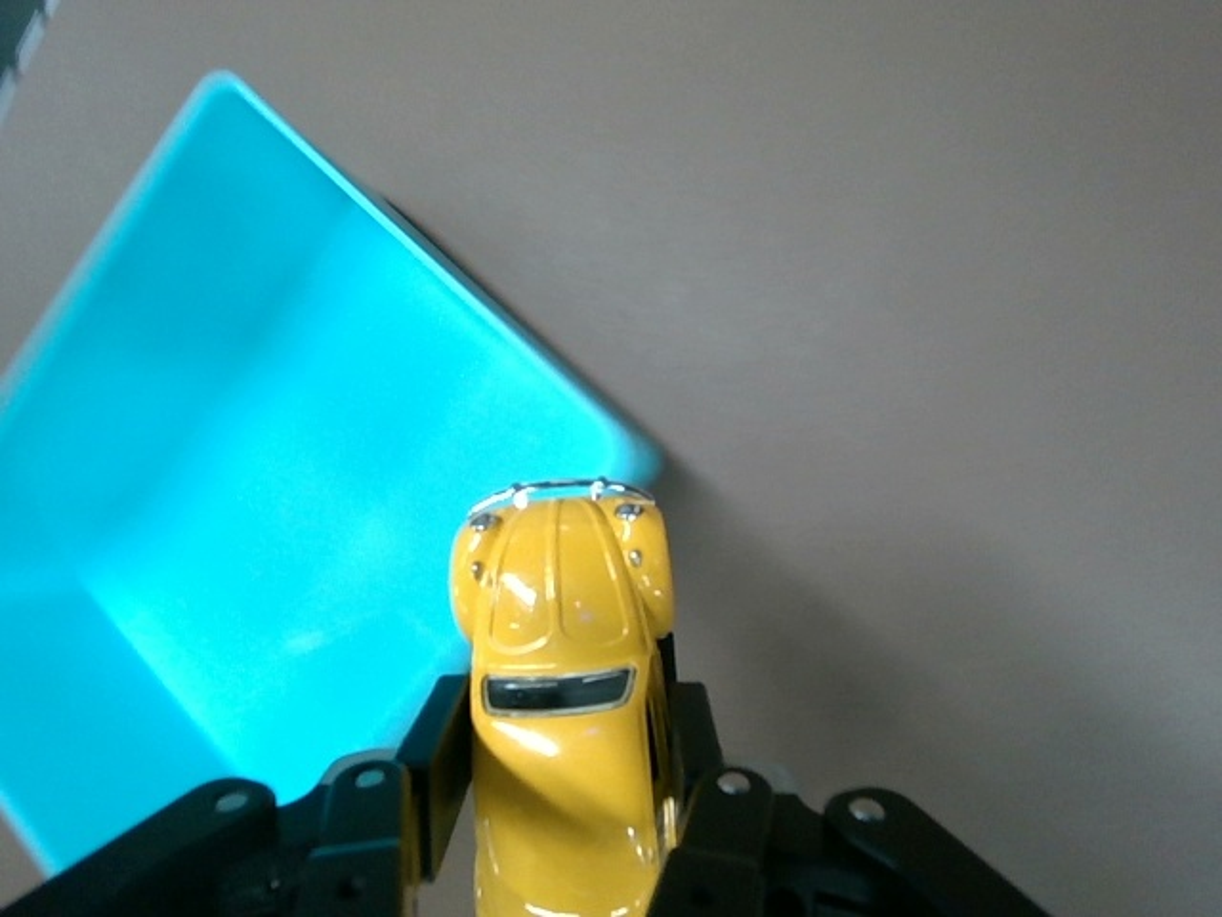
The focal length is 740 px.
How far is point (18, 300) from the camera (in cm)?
46.4
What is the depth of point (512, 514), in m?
0.166
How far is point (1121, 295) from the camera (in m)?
0.307
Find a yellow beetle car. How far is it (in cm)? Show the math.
Pixel: (562, 597)
Edge pixels: (473, 704), (666, 696)
Apparent span = √((666 - 473)² + (704 - 696)²) = 193 px
Real span ≈ 3.9 cm
Distance from the camera = focal length × real span / apparent span = 740 × 3.9 / 193 = 15.0 cm
